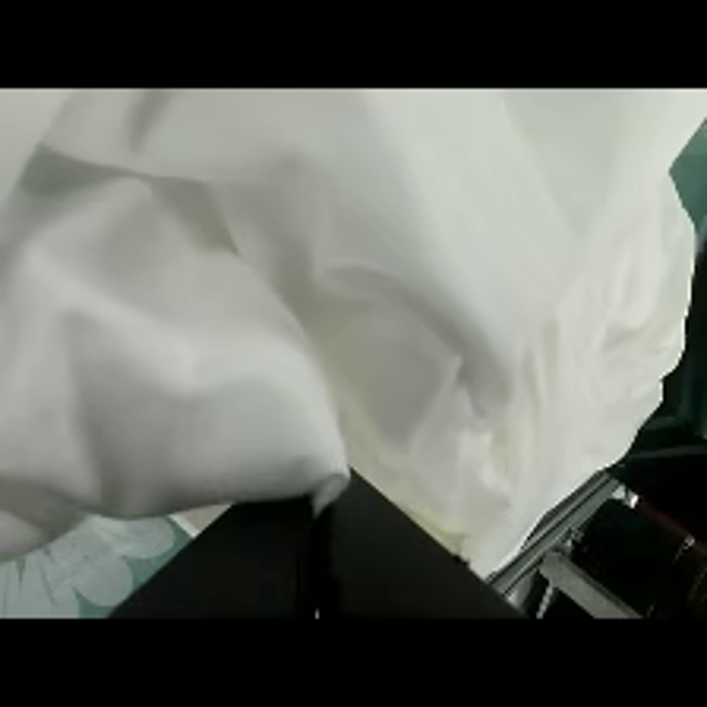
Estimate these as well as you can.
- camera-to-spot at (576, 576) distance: 61.4 centimetres
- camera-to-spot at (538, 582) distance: 60.6 centimetres
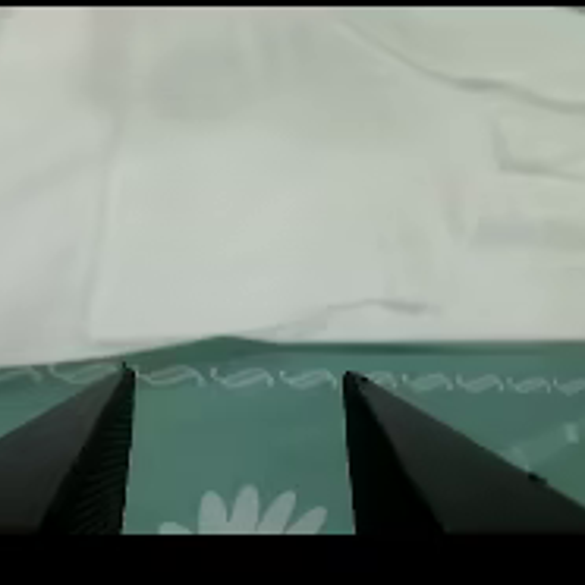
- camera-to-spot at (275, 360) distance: 34.4 centimetres
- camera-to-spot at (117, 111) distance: 29.6 centimetres
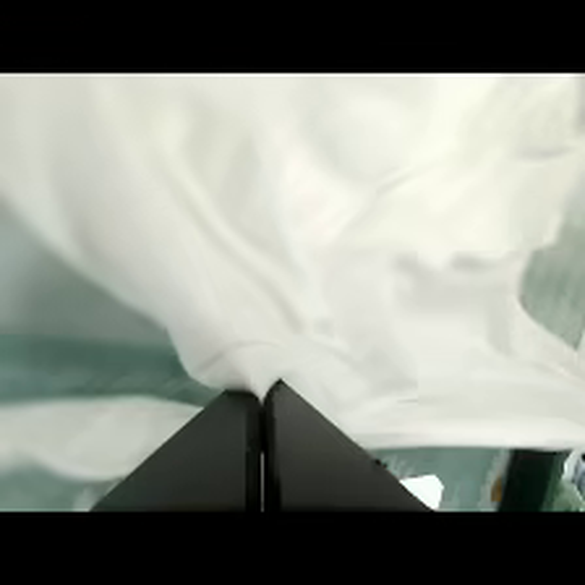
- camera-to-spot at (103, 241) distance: 29.0 centimetres
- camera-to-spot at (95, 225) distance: 28.5 centimetres
